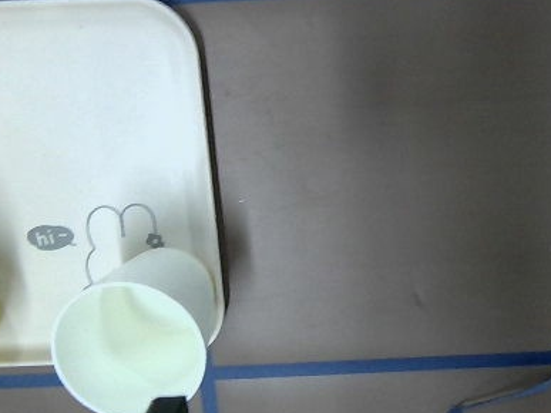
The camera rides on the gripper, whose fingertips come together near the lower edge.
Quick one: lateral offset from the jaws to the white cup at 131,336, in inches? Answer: left: 5.7
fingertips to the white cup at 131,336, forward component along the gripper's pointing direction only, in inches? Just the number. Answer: 9.2
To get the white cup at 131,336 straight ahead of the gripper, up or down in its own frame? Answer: down
